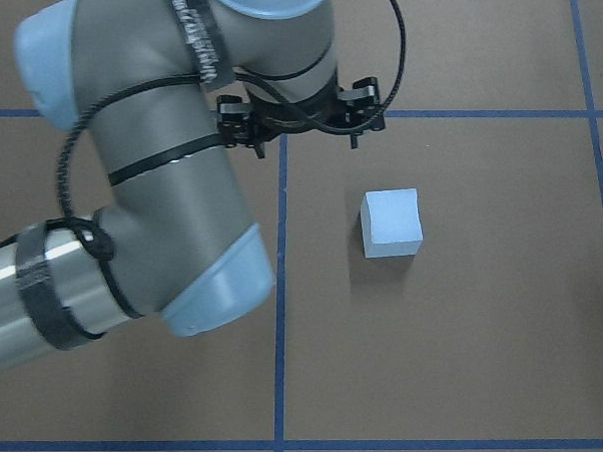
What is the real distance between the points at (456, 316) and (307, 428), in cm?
21.3
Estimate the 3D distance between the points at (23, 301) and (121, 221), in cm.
7.4
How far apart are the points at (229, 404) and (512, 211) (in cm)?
40.6
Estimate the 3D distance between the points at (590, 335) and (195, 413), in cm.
45.4
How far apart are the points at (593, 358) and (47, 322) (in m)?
0.620
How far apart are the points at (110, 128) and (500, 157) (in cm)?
59.4
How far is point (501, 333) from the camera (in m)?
0.799
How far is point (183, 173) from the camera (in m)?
0.413
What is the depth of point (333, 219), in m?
0.853
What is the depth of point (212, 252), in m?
0.416
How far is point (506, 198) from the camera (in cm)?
86.0
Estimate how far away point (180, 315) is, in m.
0.426
